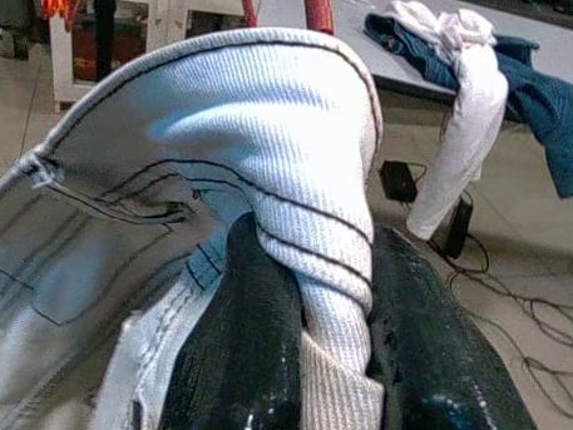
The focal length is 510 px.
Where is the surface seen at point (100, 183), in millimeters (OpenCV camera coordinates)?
(-43, -7, 118)

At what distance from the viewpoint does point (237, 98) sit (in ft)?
0.27

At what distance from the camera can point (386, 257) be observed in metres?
0.08

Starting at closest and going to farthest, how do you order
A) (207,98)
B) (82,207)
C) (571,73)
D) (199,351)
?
(199,351) < (207,98) < (82,207) < (571,73)

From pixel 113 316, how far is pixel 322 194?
0.322 feet

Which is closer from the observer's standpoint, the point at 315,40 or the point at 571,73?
the point at 315,40

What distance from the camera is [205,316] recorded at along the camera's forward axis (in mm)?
65

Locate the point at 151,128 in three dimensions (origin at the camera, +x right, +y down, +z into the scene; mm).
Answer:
(-26, -17, 97)

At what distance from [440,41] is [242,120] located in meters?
0.88

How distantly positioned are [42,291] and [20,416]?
0.156ft

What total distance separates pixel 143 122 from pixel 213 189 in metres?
0.02

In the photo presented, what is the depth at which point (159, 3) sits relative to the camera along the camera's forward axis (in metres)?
1.57

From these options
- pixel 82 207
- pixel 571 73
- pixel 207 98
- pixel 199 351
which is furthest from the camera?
pixel 571 73

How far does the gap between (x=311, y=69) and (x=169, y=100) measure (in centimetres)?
2.8

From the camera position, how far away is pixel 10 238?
0.14 meters

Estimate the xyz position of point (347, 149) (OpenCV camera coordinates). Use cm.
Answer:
(0.9, -1.0, 7.6)

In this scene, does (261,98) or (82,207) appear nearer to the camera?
(261,98)

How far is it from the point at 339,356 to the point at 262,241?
0.76 inches

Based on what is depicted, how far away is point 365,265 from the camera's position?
0.07 meters

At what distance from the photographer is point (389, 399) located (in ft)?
0.20

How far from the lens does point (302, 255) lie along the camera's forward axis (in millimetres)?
70

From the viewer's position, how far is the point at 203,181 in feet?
0.33

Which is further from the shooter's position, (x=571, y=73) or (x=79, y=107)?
(x=571, y=73)
